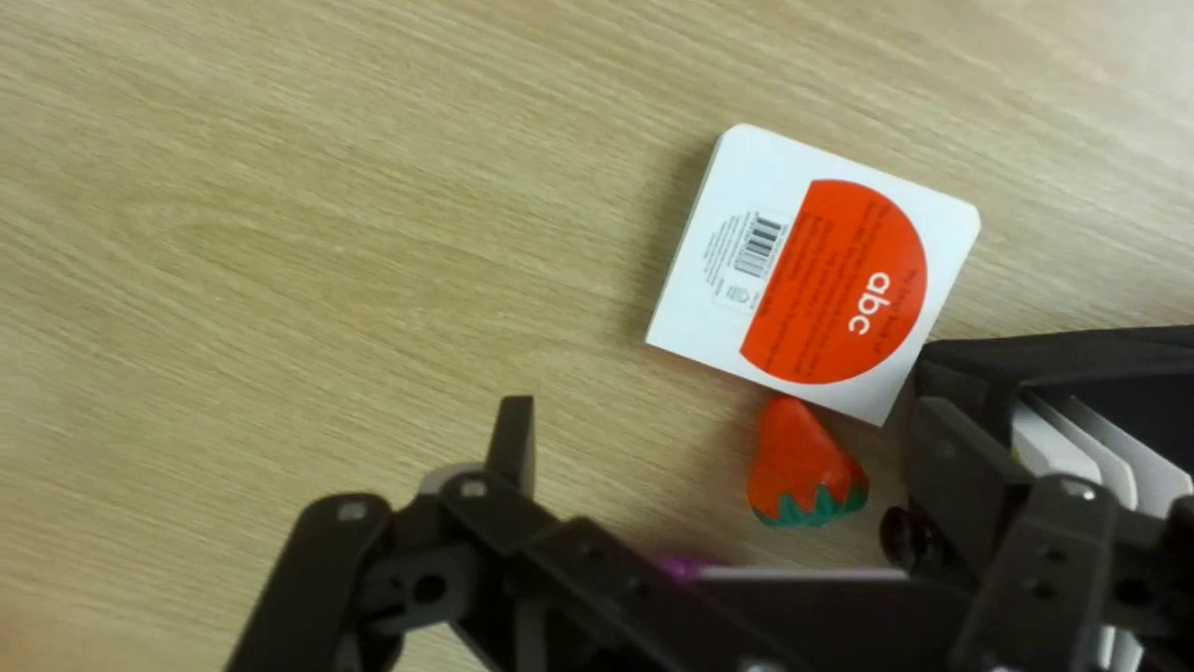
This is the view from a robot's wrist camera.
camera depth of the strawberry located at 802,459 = 25.1cm
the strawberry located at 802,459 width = 4.2cm
